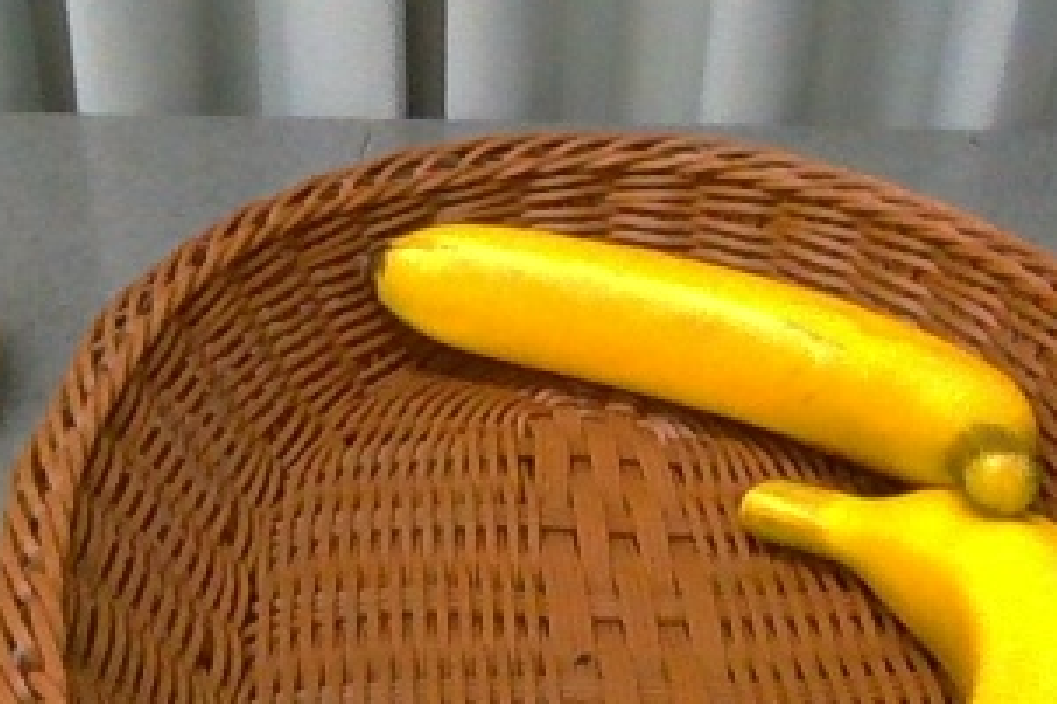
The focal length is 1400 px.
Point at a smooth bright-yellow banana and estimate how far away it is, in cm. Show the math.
Location: (782, 359)
Edges: (389, 242), (1034, 441)
Apparent size = sqrt((1034 - 389)**2 + (441 - 242)**2) = 675 px
Real size ~ 18.2 cm
Distance = focal length * real size / apparent size = 1400 * 18.2 / 675 = 37.7 cm
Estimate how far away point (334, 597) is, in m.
0.34
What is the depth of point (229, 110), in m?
0.69
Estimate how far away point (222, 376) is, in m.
0.37
